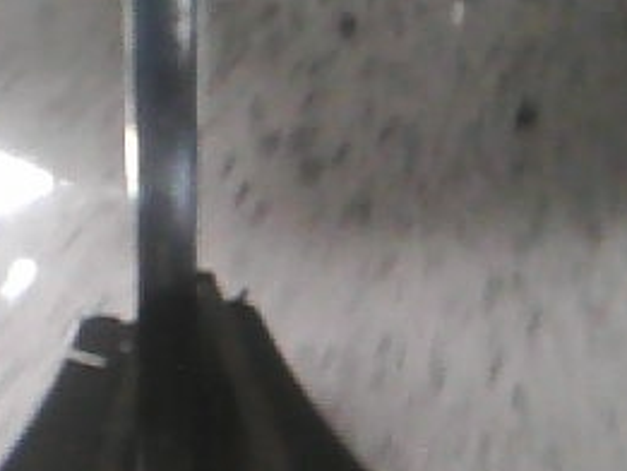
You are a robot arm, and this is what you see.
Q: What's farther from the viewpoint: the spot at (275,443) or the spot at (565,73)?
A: The spot at (565,73)
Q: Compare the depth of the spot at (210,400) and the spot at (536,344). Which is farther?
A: The spot at (536,344)
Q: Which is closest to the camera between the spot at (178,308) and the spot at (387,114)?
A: The spot at (178,308)
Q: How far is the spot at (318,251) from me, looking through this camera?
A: 16.8 cm
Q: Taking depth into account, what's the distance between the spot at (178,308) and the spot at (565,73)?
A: 7.1 cm
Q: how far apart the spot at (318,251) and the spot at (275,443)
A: 7.9 cm
